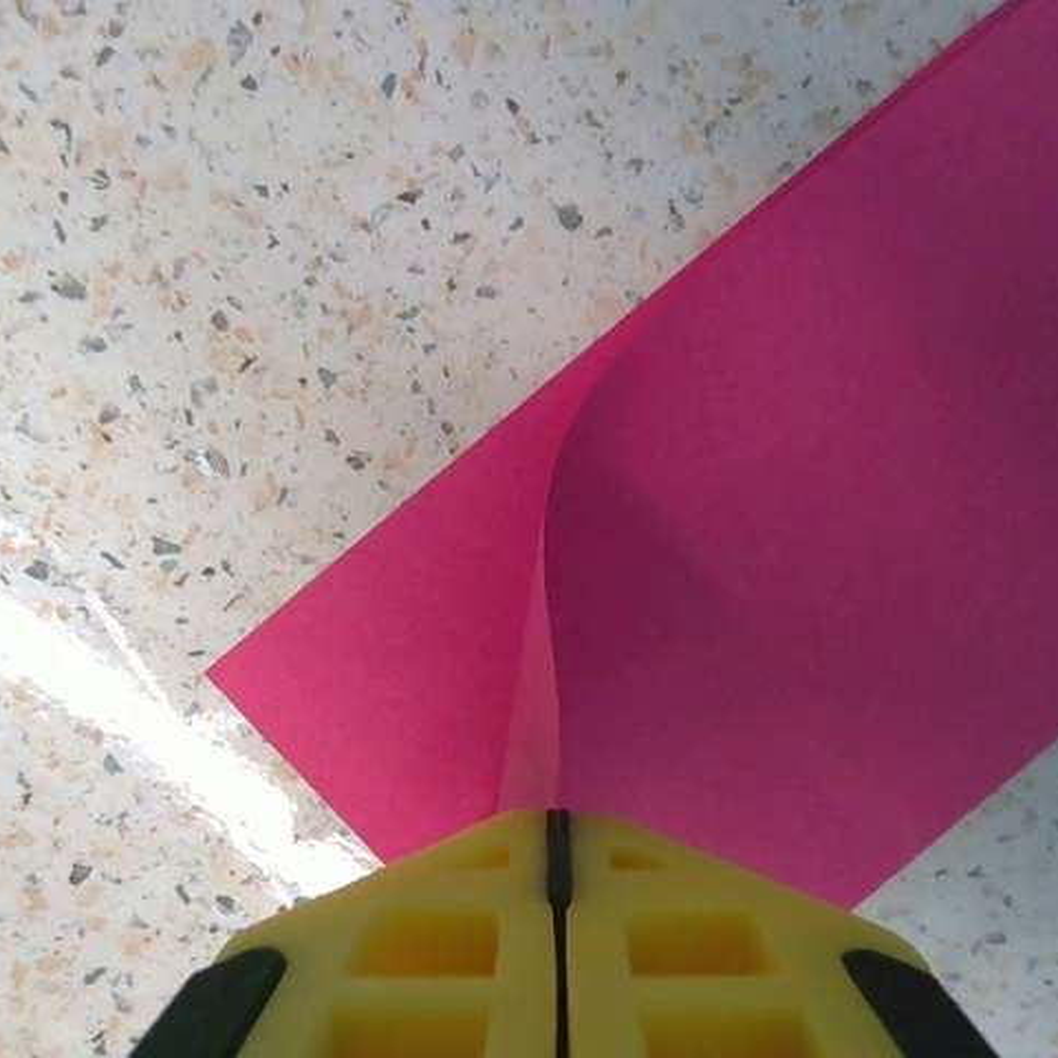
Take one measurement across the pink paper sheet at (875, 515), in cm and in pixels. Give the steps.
True size ≈ 9.4 cm
Edges: (677, 278), (1057, 734)
Size in the image = √((1057 − 677)² + (734 − 278)²) = 594 px
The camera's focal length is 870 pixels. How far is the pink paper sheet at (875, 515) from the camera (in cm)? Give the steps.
Distance = focal length × true size ÷ size in the image = 870 × 9.4 ÷ 594 = 13.8 cm
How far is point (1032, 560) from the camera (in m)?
0.134
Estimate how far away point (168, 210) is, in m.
0.119
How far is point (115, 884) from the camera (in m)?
0.127
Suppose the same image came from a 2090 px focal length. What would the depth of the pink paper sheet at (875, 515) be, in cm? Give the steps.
Distance = focal length × true size ÷ size in the image = 2090 × 9.4 ÷ 594 = 33.1 cm
